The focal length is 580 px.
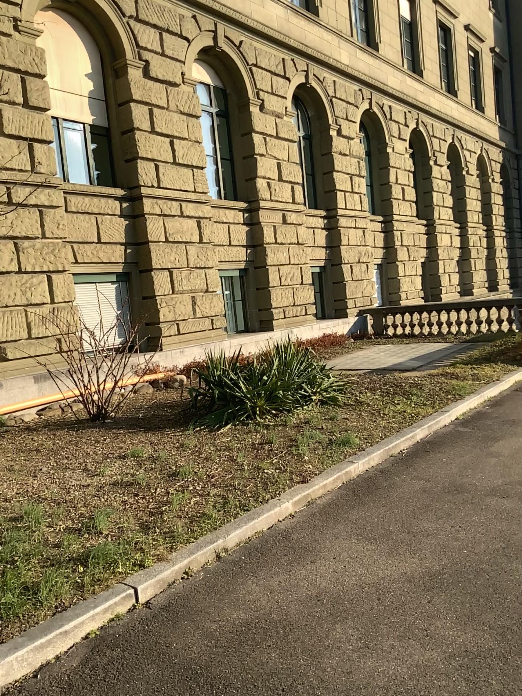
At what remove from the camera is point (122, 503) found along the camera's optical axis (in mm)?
4230

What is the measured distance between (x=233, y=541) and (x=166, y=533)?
1.46 feet

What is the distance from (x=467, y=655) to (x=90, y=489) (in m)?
3.02

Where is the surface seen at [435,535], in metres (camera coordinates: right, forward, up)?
(1.09, 3.61, -1.22)

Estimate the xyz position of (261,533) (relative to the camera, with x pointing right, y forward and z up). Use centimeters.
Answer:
(1, 385, -128)

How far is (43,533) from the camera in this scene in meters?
3.69

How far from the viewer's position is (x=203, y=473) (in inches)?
189

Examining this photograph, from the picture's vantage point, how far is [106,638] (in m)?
2.79

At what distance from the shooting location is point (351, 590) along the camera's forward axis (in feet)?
9.99

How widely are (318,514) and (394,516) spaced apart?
532 mm

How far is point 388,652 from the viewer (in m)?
2.53

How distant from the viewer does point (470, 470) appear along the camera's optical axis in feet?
15.6

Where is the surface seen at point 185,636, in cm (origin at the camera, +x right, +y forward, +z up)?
(-36, 276, -141)

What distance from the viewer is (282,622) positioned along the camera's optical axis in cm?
281

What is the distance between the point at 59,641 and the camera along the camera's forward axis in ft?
8.91
